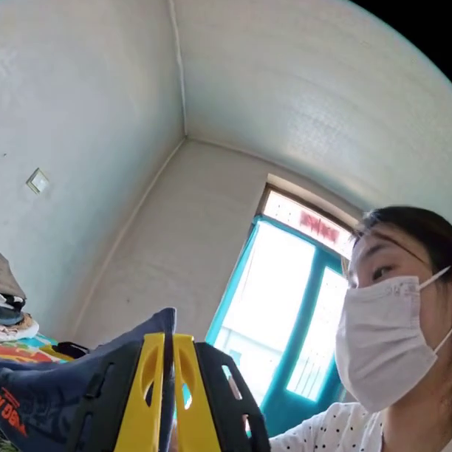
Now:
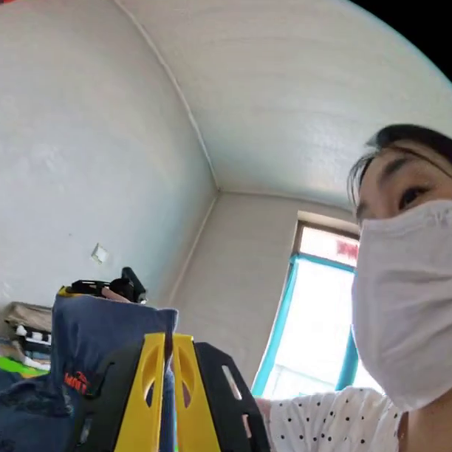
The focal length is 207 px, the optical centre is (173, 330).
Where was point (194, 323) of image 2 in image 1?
[142, 271]
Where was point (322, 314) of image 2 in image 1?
[277, 281]
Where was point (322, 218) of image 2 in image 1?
[292, 186]
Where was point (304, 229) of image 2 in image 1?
[271, 192]
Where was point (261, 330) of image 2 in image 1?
[214, 289]
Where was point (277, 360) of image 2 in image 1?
[226, 321]
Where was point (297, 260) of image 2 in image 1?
[259, 221]
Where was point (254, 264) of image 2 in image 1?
[214, 218]
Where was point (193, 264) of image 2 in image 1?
[146, 210]
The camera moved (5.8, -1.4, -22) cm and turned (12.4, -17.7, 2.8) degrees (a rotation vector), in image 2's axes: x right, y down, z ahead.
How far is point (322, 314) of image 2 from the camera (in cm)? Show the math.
In image 1: (277, 281)
Lens distortion: too large to triangulate
Depth by eye ≈ 174.1 cm
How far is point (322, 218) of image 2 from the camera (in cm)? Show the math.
In image 1: (292, 186)
Lens distortion: too large to triangulate
Depth by eye ≈ 177.5 cm
